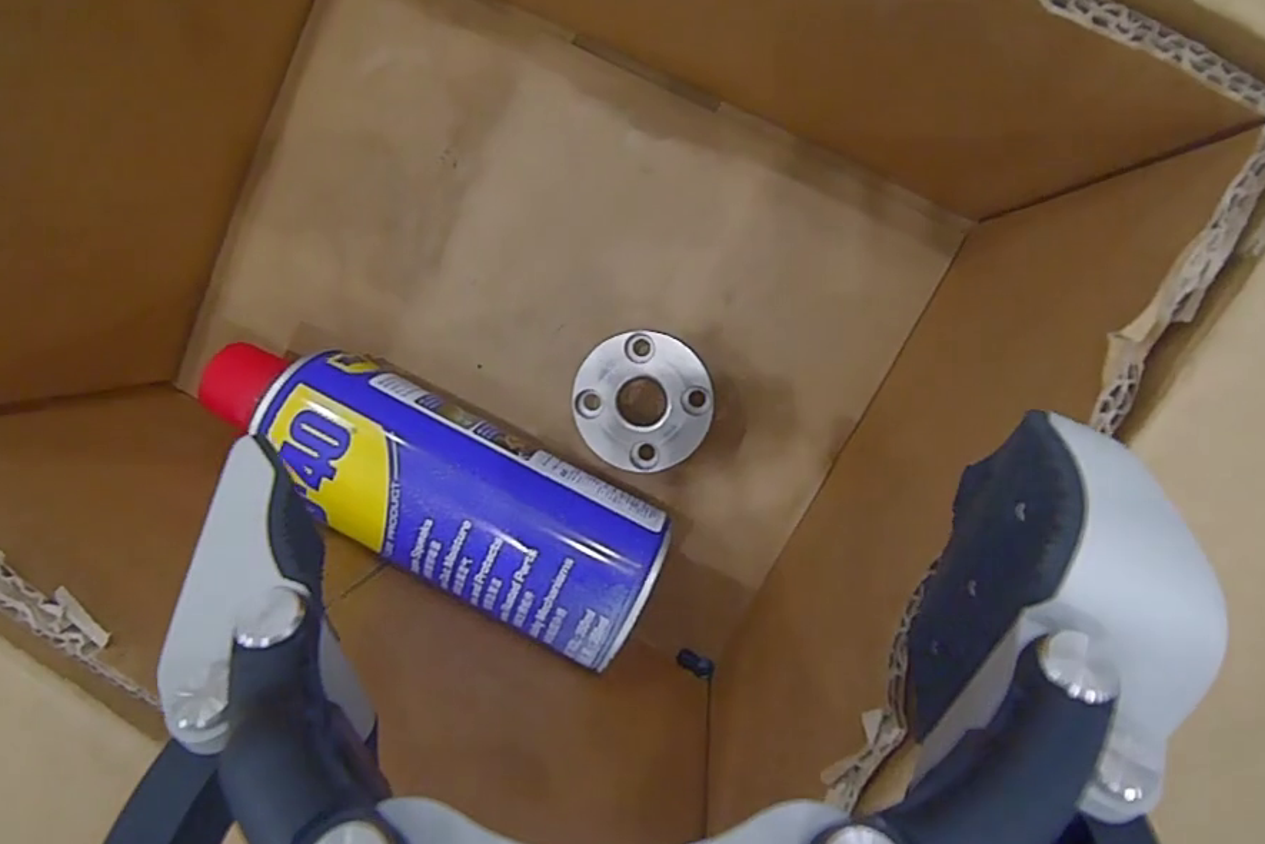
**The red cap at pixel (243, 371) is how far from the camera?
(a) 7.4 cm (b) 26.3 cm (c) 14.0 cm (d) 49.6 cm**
b

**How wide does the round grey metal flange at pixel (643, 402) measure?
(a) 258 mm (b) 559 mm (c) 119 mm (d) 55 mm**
d

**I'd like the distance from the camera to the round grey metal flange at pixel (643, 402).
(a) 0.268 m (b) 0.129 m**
a

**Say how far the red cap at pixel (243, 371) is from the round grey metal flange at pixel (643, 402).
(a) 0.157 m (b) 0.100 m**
a

